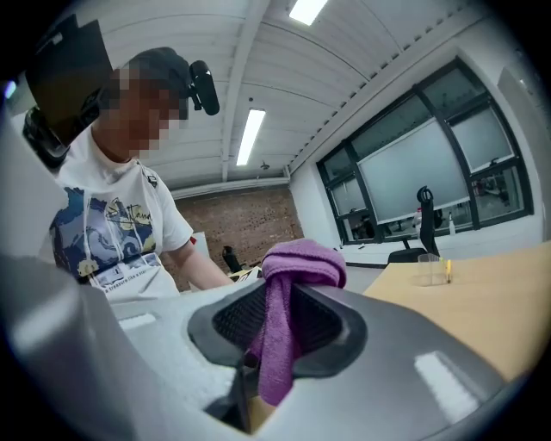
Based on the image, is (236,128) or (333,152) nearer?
(236,128)

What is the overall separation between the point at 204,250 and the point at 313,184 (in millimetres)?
2802

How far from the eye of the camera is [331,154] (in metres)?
2.706

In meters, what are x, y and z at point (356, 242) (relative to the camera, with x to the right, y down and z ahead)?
(1.684, 0.509, 2.559)

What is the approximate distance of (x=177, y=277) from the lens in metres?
2.247

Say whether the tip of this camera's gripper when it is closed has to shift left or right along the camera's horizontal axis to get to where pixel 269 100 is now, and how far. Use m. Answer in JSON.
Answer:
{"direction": "left", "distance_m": 0.120}

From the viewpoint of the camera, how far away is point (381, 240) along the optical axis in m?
2.034

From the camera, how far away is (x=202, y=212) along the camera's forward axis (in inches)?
113.59

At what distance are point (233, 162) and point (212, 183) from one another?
723 mm

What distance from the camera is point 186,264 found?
13.12 inches

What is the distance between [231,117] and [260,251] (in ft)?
9.228

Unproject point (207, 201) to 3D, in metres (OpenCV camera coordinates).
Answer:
(-1.747, -0.433, 2.965)

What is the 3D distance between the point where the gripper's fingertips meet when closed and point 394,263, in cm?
88.1

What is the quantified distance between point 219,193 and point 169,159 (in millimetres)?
1425

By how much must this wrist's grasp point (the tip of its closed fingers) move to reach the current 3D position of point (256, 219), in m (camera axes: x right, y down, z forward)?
(-0.568, -0.043, 3.236)

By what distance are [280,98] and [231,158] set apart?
1.513 meters

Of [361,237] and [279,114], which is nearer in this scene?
[279,114]

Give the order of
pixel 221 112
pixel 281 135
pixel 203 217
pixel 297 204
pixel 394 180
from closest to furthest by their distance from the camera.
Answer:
pixel 221 112
pixel 394 180
pixel 281 135
pixel 203 217
pixel 297 204

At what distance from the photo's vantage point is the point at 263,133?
205.1cm

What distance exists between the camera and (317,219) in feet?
10.264

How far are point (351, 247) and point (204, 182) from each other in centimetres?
363.9

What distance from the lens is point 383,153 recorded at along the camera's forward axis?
1721 millimetres

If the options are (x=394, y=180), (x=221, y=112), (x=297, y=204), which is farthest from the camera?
(x=297, y=204)

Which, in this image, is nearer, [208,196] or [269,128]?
[269,128]

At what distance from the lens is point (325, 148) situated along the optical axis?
2552mm

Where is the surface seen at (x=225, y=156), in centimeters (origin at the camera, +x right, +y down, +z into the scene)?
(-92.4, -110.1, 209.5)

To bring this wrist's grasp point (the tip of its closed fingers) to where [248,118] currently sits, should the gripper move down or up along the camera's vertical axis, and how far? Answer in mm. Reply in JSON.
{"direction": "up", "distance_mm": 1219}
